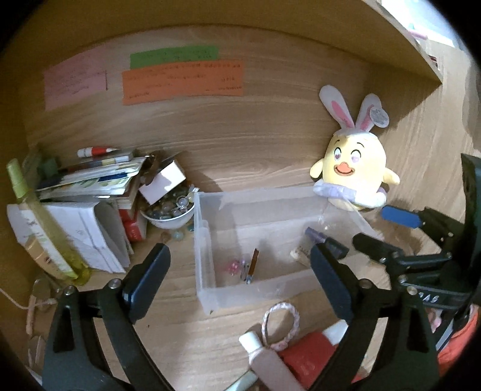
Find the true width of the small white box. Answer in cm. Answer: 3.2
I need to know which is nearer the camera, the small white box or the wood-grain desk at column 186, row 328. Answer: wood-grain desk
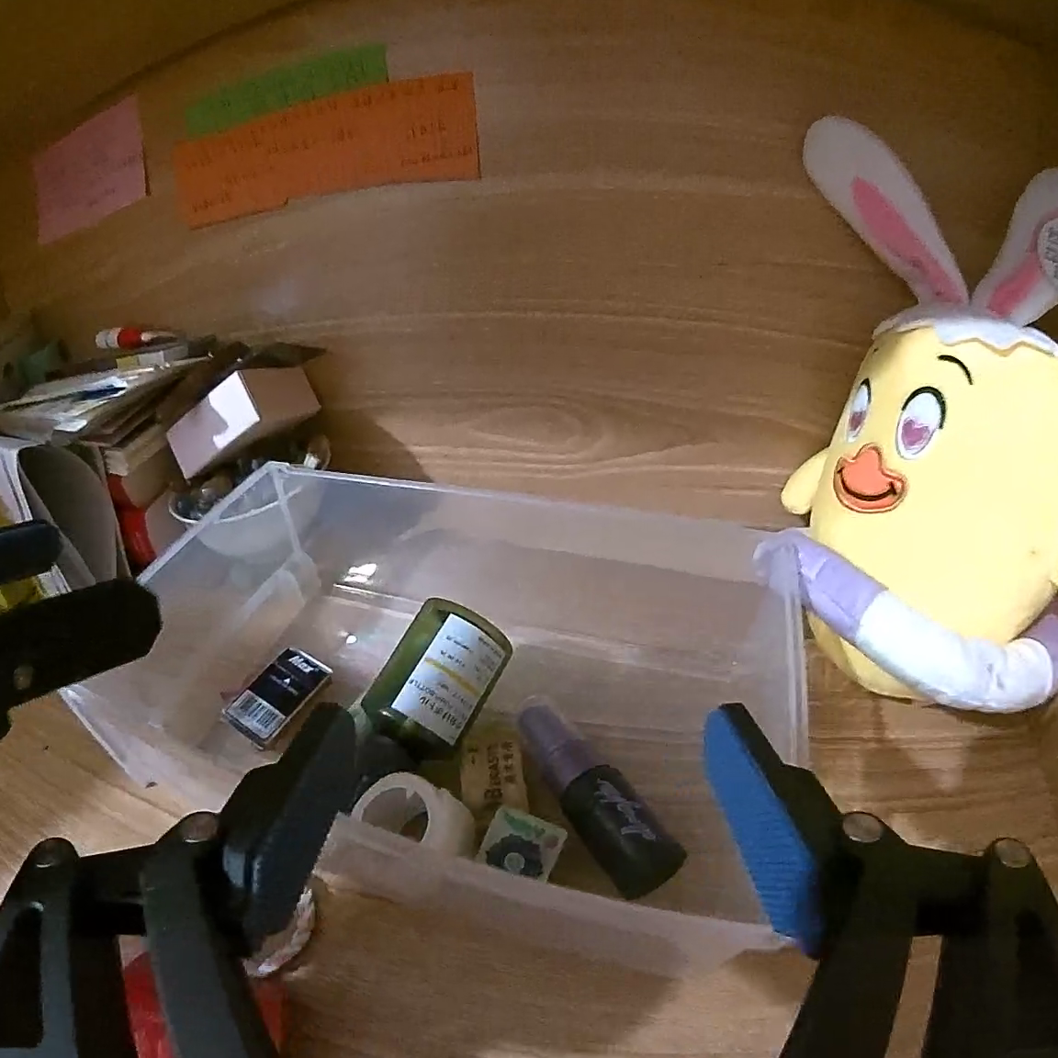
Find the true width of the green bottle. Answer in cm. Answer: 3.8
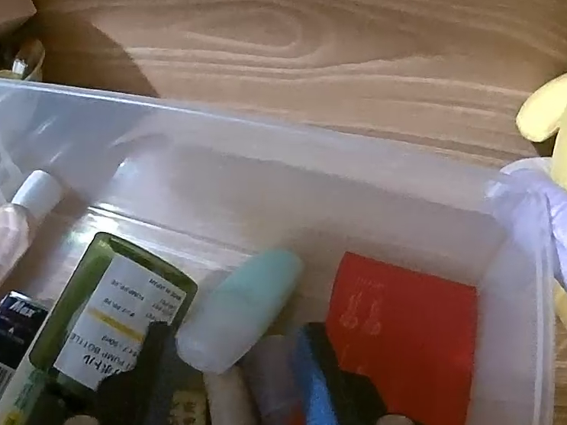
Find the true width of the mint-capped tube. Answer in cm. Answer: 2.4
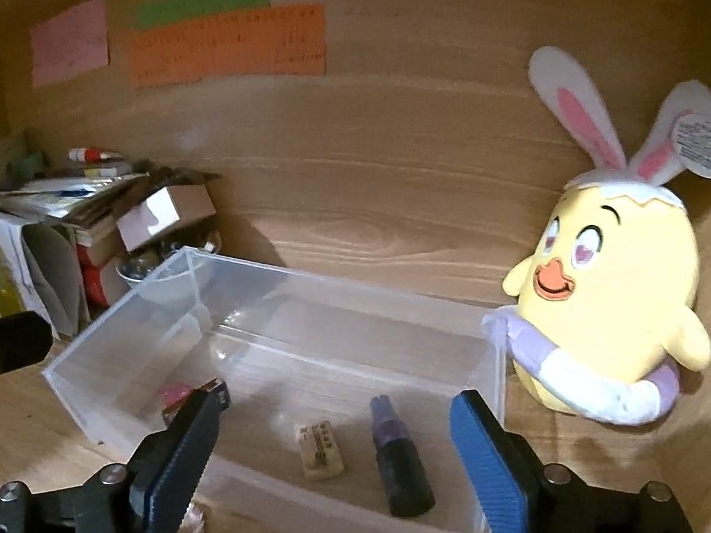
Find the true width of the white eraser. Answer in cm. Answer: 2.4
